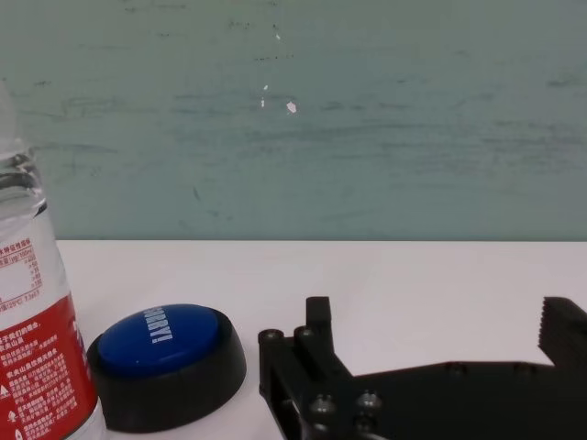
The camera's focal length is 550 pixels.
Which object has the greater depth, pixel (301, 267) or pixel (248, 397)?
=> Pixel (301, 267).
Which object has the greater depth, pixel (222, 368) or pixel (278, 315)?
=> Pixel (278, 315).
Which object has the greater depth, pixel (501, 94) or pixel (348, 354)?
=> Pixel (501, 94).
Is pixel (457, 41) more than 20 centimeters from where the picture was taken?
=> Yep.
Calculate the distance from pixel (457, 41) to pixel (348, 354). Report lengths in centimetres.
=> Approximately 25.6 centimeters.
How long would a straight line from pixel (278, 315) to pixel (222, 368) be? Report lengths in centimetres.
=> Approximately 9.6 centimeters.
